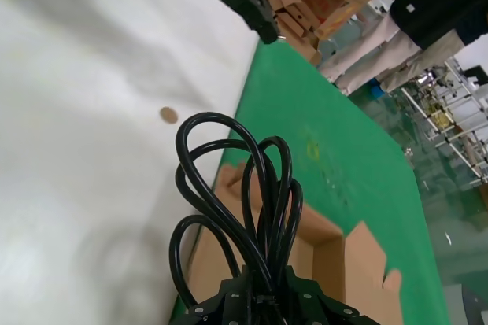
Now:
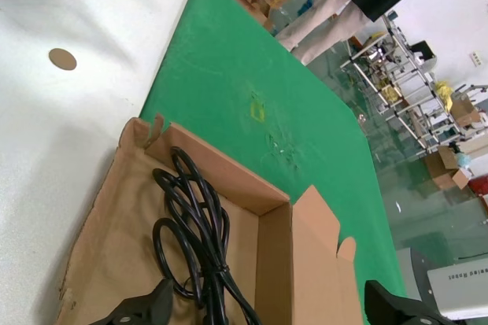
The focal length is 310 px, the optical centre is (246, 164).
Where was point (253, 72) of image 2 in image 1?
[309, 113]
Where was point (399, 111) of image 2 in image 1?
[451, 137]
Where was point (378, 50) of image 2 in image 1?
[429, 74]
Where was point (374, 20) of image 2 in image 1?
[424, 48]
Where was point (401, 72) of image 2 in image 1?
[453, 96]
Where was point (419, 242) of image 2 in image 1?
[471, 279]
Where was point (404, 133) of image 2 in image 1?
[456, 160]
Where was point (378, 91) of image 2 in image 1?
[428, 117]
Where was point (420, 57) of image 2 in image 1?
[475, 82]
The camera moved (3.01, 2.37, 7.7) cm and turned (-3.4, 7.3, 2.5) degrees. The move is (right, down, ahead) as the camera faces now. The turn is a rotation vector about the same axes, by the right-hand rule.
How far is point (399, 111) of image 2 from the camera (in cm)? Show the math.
Same point in image 1: (451, 137)
Lens distortion: small
Without the rotation = (451, 137) rotated by (3.4, -7.3, -2.5) degrees = (398, 113)
Disparity in y = 113 - 111 = 2 px, too small to triangulate
Estimated depth ≈ 450.0 cm
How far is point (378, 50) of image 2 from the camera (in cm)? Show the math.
Same point in image 1: (429, 74)
Lens distortion: small
Without the rotation = (429, 74) rotated by (3.4, -7.3, -2.5) degrees = (378, 53)
Disparity in y = 53 - 50 = 3 px, too small to triangulate
Estimated depth ≈ 431.0 cm
